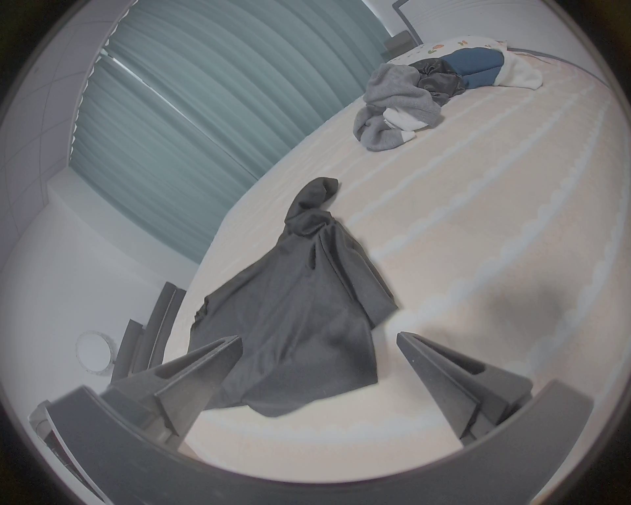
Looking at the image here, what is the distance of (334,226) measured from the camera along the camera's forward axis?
0.226 m

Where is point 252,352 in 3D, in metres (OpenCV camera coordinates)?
(-0.089, 0.141, 0.211)

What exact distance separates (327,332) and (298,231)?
0.503ft

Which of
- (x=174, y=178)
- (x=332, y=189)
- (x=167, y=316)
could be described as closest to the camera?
(x=332, y=189)

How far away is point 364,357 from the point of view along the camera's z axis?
4.88 inches

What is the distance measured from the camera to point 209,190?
4.902 feet

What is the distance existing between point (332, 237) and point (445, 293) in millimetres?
145

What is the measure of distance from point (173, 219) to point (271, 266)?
2.183m

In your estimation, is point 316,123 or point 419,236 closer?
point 419,236

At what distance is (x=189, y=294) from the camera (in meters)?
0.738

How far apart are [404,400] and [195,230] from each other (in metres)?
2.362

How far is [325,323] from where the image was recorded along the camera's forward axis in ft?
0.548

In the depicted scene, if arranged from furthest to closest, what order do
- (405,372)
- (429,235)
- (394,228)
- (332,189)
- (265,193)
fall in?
1. (265,193)
2. (332,189)
3. (394,228)
4. (429,235)
5. (405,372)

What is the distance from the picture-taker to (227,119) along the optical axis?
1.066m

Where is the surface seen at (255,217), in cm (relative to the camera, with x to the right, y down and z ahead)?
(-21.5, -13.0, 58.5)

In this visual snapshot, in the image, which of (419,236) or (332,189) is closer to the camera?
(419,236)

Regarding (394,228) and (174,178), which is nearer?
(394,228)

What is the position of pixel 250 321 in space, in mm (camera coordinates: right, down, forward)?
(-106, 111, 257)

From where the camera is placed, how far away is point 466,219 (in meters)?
0.127

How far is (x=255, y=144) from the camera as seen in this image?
1.252m

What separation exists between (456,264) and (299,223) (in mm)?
202

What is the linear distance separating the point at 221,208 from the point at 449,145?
1.940 meters

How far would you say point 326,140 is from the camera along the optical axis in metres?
0.575
